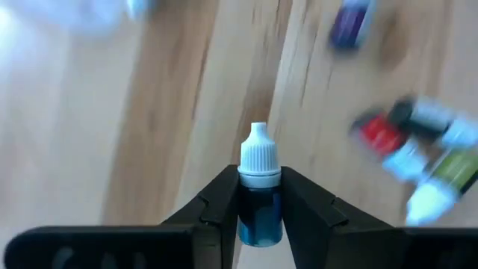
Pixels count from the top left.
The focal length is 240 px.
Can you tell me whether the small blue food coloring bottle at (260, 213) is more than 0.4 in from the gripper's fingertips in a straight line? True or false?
true
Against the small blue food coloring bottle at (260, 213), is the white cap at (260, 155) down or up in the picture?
up
